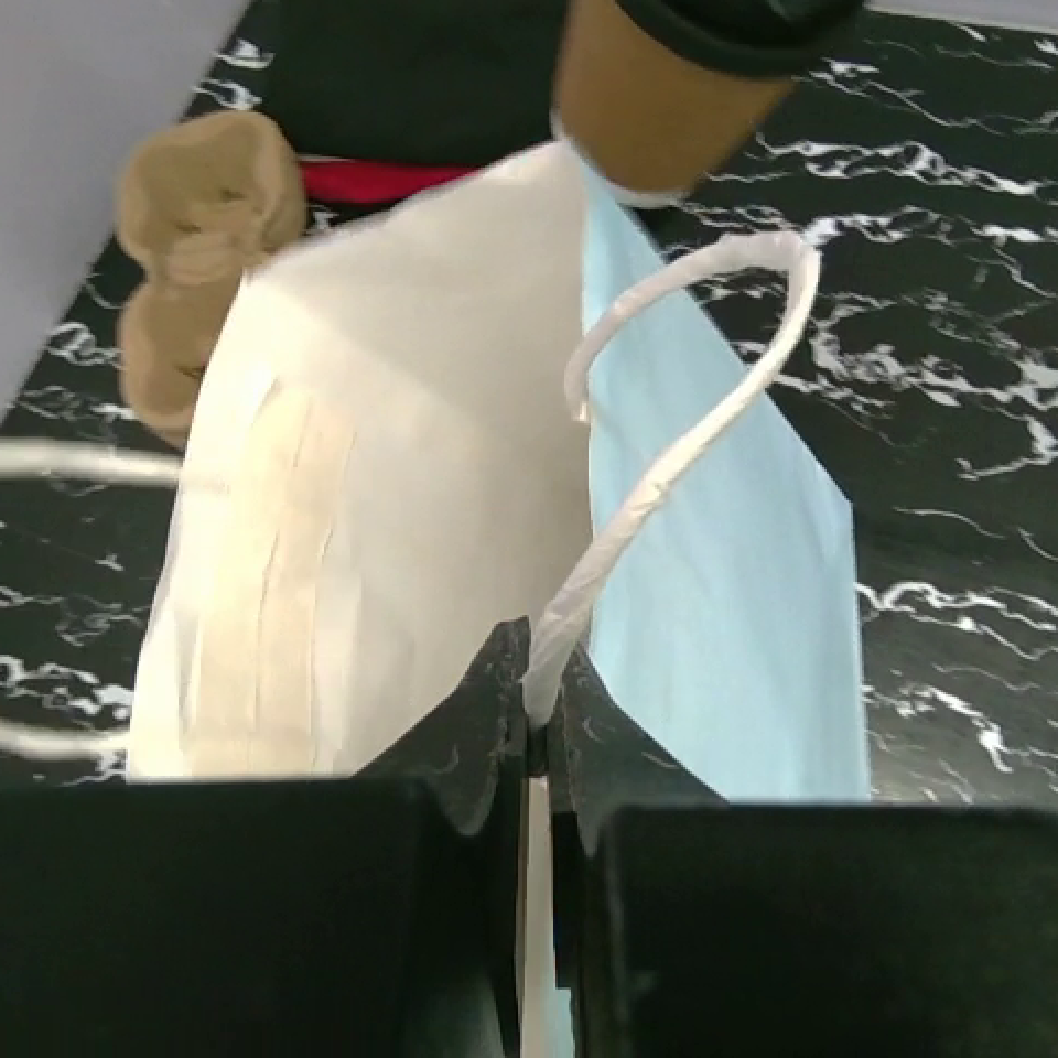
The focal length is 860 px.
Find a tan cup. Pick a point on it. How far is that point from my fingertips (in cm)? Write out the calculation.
Where the fingertips would meet: pixel (545, 648), depth: about 14.9 cm
Tan cup: pixel (657, 120), depth: about 27.0 cm
Forward = object depth - fingertip depth = 27.0 - 14.9 = 12.1 cm
Right of the fingertips: about 3.4 cm
Down from the fingertips: about -15.1 cm
Distance = sqrt(forward^2 + right^2 + down^2) = sqrt(12.1^2 + 3.4^2 + (-15.1)^2) = 19.6 cm
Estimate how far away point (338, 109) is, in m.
0.527
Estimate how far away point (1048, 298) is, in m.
0.477
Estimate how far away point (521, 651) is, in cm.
12.7
